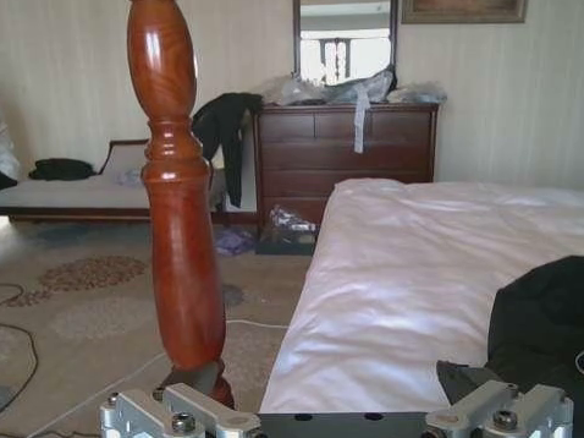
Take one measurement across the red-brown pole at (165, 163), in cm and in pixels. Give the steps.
Actual span: about 7.4 cm
Opposite edges: (144, 166), (203, 159)
Span in pixels = sqrt((203 - 144)^2 + (166 - 159)^2) = 59 px
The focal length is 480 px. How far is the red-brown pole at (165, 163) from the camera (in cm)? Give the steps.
Depth = focal length * actual span / span in pixels = 480 * 7.4 / 59 = 60.2 cm
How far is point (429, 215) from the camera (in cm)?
123.9
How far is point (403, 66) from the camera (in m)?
3.357
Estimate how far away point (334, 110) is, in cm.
302.4
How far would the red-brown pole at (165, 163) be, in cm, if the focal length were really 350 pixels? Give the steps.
Depth = focal length * actual span / span in pixels = 350 * 7.4 / 59 = 43.9 cm
